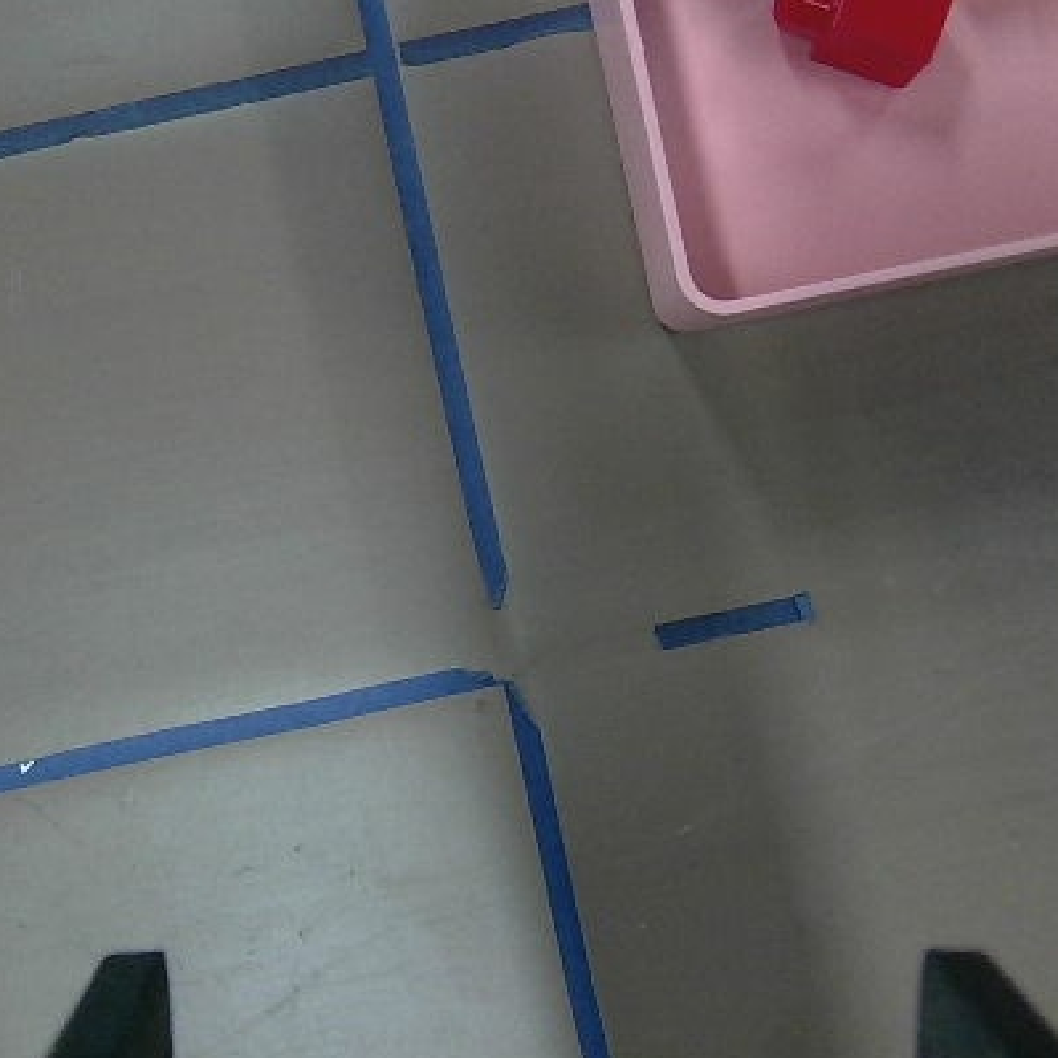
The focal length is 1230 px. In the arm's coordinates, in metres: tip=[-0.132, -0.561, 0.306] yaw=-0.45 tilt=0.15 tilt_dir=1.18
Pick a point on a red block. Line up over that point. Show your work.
Red block: at (871, 14)
Going straight down, the gripper lands at: (505, 706)
Offset right in the picture ~ 0.134 m
Offset up in the picture ~ 0.248 m
Picture right, in the arm's axes = (cos(yaw), sin(yaw)) = (cos(-0.45), sin(-0.45)) = (0.900, -0.435)
Picture up, in the arm's axes = (-sin(yaw), cos(yaw)) = (0.435, 0.900)
Move = offset right * picture right + offset up * picture up = 0.134 * (0.900, -0.435) + 0.248 * (0.435, 0.900) = (0.228, 0.165) m
Target = tip + move = (-0.132, -0.561) + (0.228, 0.165) = (0.096, -0.396) m
Distance to move = sqrt(0.228**2 + 0.165**2) = 0.281 m
Lined up to begin with (within 0.02 m)? 0.281 >= 0.02, so no
